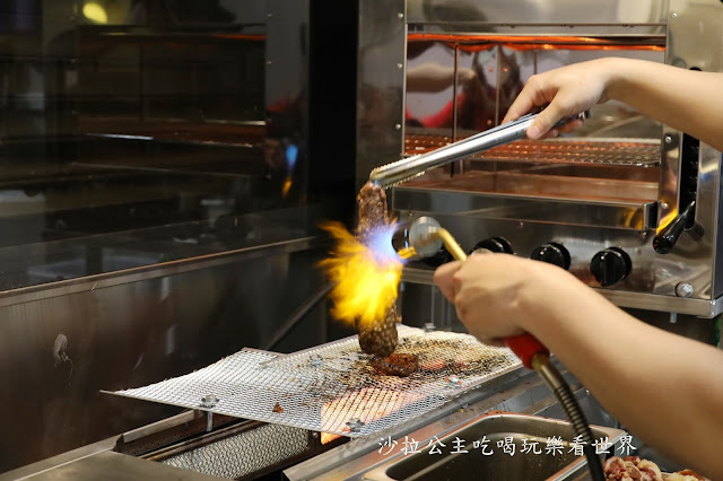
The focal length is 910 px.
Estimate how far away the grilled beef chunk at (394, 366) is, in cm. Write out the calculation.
Endpoints: (370, 365), (418, 365)
True span ≈ 10.9 cm
Span in pixels = 418 − 370 = 48 px
Distance from the camera = focal length × true span ÷ span in pixels = 910 × 10.9 ÷ 48 = 206.6 cm
